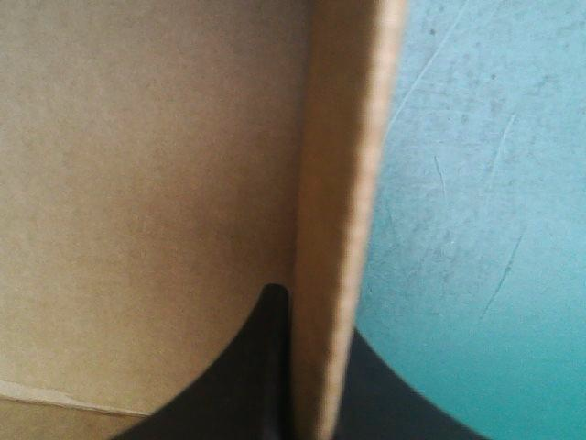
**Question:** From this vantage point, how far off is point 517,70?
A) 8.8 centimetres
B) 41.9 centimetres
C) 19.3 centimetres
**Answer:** C

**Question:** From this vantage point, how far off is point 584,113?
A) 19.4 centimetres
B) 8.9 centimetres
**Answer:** A

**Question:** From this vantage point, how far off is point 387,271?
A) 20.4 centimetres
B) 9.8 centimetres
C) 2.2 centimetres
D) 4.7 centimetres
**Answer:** A

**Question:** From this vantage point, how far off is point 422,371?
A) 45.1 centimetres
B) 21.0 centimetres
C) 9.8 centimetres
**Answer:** B

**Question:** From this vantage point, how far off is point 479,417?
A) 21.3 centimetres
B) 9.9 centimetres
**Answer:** A

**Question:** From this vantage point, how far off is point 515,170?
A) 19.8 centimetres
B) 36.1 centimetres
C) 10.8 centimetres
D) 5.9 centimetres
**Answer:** A

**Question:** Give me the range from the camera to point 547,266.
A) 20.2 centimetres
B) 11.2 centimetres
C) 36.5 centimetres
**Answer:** A

